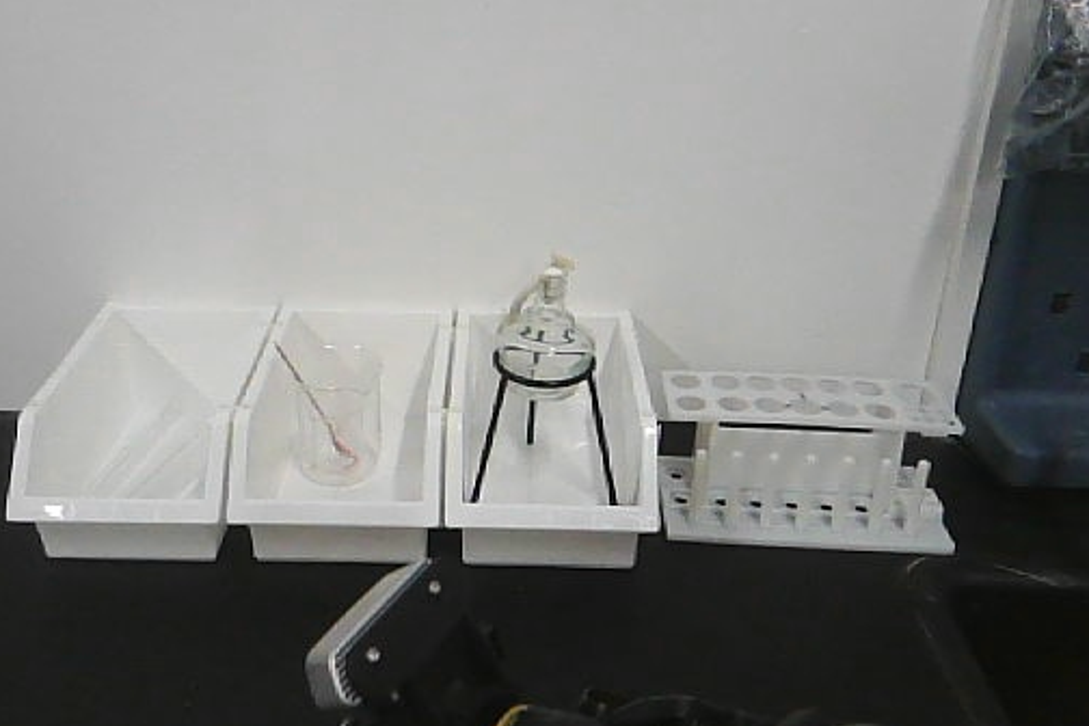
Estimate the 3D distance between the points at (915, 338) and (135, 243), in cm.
69.8
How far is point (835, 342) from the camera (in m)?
0.954
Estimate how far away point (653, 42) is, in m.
0.848
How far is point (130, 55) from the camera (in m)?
0.871
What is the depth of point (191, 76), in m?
0.872
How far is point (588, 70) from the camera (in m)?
0.860
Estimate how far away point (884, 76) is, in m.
0.860
